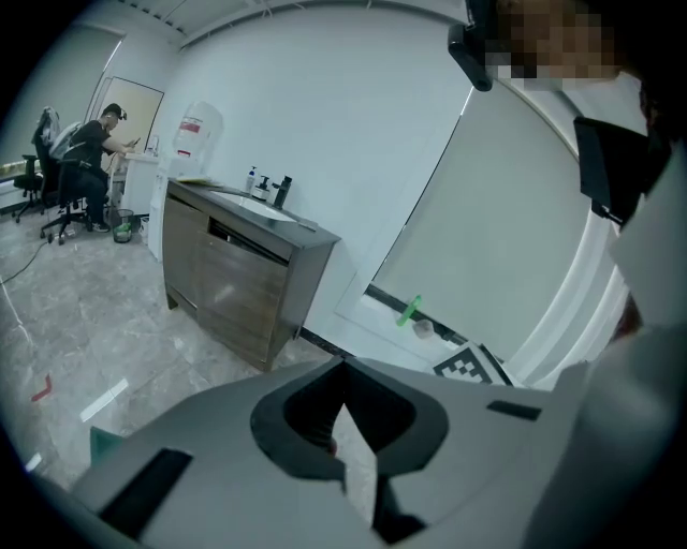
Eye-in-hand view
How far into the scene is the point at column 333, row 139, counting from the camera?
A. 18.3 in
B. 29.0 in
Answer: B. 29.0 in
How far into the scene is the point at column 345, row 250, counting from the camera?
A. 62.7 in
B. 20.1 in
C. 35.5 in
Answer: C. 35.5 in
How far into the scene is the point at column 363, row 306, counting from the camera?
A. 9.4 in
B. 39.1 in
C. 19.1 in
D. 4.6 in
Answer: B. 39.1 in
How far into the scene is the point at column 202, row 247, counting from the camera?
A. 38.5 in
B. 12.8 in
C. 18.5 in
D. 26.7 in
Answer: C. 18.5 in
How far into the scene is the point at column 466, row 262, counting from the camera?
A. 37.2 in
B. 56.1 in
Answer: A. 37.2 in
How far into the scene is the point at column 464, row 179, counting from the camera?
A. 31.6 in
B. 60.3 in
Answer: A. 31.6 in
